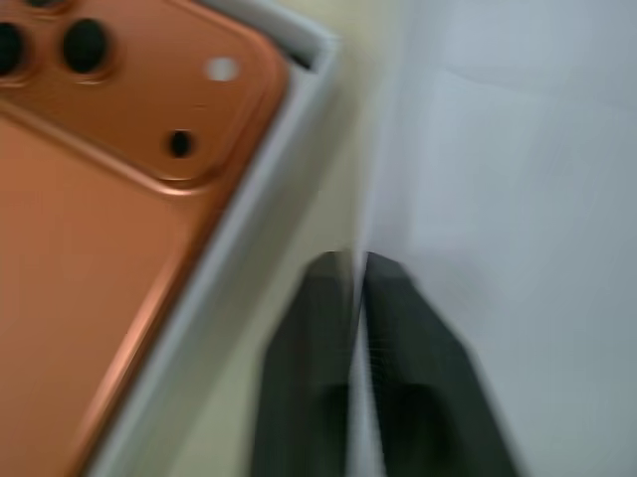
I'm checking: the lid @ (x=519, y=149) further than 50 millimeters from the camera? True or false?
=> True.
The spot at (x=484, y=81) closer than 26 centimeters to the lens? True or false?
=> True.
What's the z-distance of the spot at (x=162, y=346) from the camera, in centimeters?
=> Around 9.6 centimeters.
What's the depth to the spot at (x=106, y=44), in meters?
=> 0.095 meters or so.
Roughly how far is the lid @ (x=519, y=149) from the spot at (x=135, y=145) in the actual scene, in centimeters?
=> Best guess: 9.8 centimeters.
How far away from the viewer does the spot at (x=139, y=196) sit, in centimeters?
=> It's 9.5 centimeters away.
